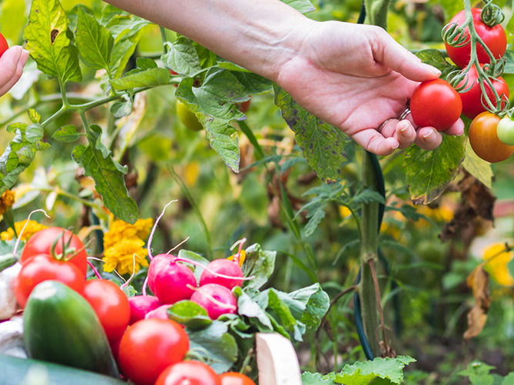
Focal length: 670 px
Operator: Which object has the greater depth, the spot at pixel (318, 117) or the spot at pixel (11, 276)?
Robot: spot at pixel (318, 117)
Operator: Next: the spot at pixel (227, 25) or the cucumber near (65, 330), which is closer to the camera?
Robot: cucumber near (65, 330)
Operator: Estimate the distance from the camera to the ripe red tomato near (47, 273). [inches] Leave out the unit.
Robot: 21.2
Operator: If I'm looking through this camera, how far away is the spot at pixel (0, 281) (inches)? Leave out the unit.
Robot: 21.7
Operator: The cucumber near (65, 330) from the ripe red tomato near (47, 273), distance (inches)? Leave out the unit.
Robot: 2.6
